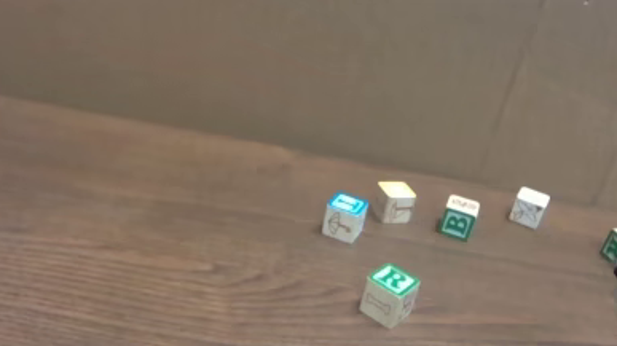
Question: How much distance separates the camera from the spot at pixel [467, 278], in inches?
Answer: 17.0 in

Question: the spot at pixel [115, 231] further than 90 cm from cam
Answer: No

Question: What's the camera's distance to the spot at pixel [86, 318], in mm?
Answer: 331 mm

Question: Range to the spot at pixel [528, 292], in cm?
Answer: 42.7 cm

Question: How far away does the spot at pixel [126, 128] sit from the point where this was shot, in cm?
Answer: 60.8 cm

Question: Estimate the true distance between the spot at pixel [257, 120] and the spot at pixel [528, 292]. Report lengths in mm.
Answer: 363 mm

